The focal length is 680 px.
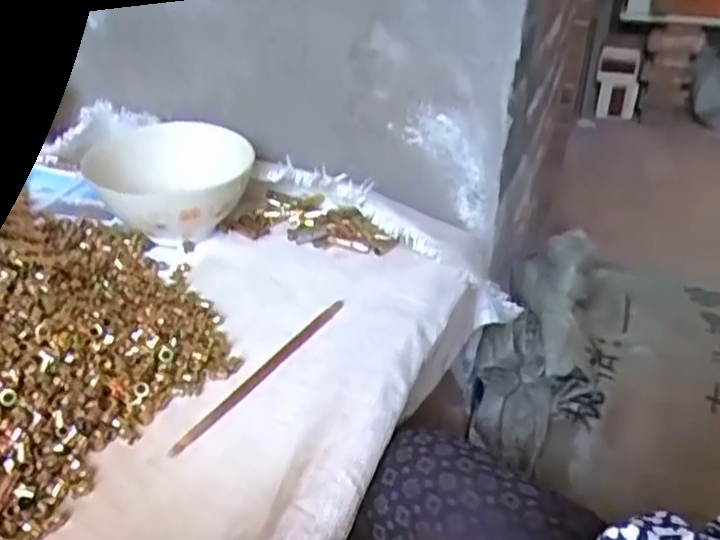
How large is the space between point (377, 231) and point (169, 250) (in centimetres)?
19.3

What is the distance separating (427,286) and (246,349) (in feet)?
0.523

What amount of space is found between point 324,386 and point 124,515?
0.494ft

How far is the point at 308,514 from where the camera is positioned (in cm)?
39.0

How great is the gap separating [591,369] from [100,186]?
0.543 meters

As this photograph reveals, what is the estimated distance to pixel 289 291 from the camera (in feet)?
1.906

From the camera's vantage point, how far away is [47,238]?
0.611 metres

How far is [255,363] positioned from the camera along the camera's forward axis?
50.6cm

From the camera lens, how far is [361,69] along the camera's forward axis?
0.590 m

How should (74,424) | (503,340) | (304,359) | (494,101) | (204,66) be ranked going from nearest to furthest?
(74,424), (304,359), (494,101), (204,66), (503,340)

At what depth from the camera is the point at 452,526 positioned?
41.2 cm

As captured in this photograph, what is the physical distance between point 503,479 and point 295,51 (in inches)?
15.01

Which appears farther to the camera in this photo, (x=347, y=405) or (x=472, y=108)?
(x=472, y=108)

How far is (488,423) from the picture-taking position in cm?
75.9

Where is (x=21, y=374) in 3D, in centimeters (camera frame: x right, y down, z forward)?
(-22.2, 6.9, 44.8)

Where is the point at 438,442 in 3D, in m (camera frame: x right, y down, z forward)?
(0.052, 0.115, 0.453)

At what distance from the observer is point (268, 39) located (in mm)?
585

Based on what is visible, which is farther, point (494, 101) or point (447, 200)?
point (447, 200)

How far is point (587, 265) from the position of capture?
0.866m

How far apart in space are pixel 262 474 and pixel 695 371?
581mm

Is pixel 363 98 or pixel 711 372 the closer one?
pixel 363 98

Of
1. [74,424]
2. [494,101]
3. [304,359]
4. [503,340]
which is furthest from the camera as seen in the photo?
[503,340]

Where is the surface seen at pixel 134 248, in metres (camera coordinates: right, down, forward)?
(-0.208, -0.020, 0.628)
